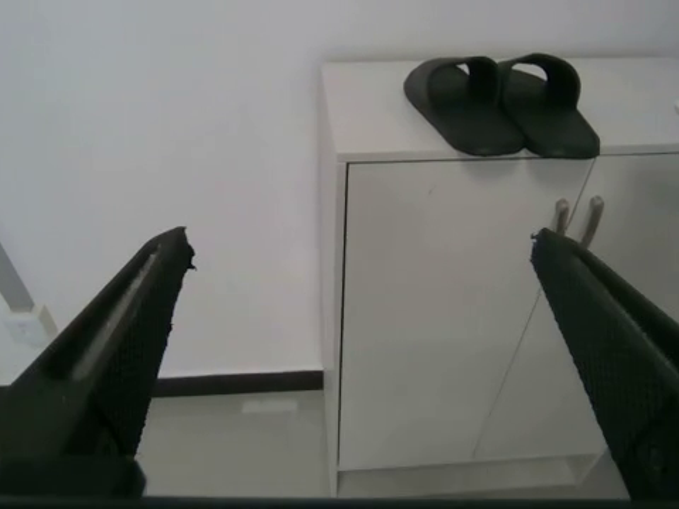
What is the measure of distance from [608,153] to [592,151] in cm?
4.7

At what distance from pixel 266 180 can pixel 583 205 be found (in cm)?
38.3

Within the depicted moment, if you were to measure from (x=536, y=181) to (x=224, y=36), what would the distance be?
1.206ft

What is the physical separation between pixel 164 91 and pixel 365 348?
381 mm

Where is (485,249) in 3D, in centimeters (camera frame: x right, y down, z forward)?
(13.4, -0.5, 42.8)

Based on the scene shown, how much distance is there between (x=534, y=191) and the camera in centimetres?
39.3

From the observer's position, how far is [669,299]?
1.644 feet

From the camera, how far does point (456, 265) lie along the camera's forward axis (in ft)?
1.430

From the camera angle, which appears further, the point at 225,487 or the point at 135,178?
the point at 225,487

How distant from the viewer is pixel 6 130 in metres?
0.536

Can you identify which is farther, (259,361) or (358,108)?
(259,361)

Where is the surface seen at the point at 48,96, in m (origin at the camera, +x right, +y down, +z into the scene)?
(-0.343, -0.186, 0.519)

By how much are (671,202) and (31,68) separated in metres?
0.677

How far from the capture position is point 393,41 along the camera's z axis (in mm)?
535

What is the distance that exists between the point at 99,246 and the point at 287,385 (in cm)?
44.3

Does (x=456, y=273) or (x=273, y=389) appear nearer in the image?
(x=456, y=273)

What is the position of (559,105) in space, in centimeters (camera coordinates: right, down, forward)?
(19.0, -13.0, 40.1)

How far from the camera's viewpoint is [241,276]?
71.5 centimetres

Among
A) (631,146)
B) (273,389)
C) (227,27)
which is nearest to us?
(631,146)

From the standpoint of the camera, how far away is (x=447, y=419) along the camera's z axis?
2.080 feet

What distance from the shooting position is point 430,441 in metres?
0.677

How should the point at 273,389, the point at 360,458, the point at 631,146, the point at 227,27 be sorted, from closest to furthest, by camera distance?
the point at 631,146
the point at 227,27
the point at 360,458
the point at 273,389

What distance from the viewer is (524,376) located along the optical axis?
570mm
